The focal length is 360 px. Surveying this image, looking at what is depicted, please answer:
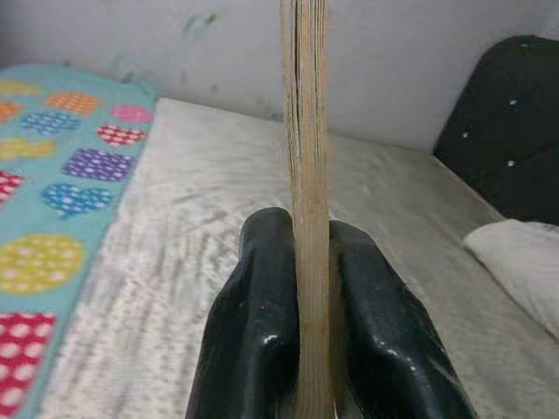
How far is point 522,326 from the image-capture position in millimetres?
761

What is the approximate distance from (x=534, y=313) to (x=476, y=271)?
145mm

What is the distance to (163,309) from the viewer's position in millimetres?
540

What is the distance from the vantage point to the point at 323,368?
2.75 inches

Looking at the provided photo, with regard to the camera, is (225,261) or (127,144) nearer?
(225,261)

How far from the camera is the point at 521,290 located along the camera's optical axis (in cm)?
81.5

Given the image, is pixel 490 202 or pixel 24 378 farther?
pixel 490 202

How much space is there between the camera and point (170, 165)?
0.902 meters

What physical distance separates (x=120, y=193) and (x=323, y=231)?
768 mm

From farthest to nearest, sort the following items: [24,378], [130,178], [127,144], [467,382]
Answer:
[127,144], [130,178], [467,382], [24,378]

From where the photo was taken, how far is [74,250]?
0.586 meters

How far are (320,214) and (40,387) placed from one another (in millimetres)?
488

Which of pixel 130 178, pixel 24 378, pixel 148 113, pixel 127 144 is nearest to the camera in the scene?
pixel 24 378

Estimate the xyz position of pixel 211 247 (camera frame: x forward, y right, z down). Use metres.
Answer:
(0.688, -0.143, 0.073)

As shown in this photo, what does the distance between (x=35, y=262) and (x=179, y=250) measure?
0.220 m

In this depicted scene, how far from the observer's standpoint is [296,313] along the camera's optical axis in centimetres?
6.0

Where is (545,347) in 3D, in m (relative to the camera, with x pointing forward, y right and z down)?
(0.727, 0.526, 0.281)

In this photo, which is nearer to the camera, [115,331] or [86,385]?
[86,385]

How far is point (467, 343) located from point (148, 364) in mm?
559

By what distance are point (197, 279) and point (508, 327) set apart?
2.108ft

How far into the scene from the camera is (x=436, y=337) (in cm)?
6.2

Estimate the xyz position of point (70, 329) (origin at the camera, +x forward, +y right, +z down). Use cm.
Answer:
(47.5, -29.1, 16.1)

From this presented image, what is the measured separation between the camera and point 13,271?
523 millimetres
